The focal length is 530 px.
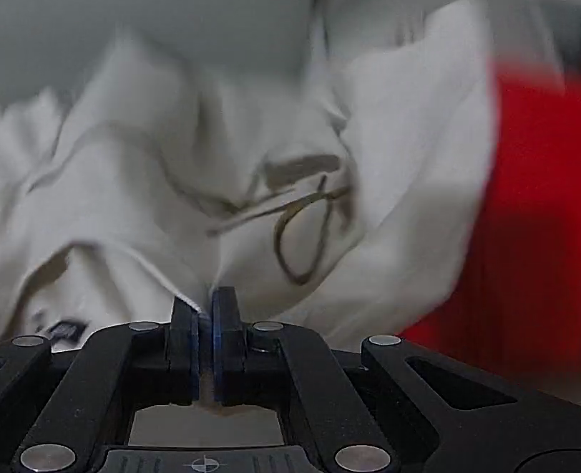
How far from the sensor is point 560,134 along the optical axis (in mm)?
417

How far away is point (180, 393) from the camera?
0.311 feet

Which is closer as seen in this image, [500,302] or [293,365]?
[293,365]

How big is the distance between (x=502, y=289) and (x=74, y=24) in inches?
21.14

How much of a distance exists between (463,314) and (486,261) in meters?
0.04

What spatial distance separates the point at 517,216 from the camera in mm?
386

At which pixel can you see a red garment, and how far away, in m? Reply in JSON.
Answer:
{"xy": [572, 218], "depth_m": 0.379}

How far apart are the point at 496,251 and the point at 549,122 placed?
13.8 centimetres

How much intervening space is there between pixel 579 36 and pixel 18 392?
3.192ft

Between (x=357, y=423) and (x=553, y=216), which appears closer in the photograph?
(x=357, y=423)

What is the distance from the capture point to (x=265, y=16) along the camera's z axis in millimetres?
597

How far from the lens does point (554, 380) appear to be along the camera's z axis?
0.37 m

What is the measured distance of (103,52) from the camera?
585 mm

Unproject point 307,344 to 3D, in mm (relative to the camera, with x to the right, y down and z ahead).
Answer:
(3, 20, 97)

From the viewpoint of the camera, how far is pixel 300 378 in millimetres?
83

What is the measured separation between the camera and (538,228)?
38.0cm

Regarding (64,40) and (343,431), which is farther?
(64,40)

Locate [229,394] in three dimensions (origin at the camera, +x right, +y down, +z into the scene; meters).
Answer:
(-0.011, 0.030, 0.097)

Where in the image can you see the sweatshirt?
[172,160]
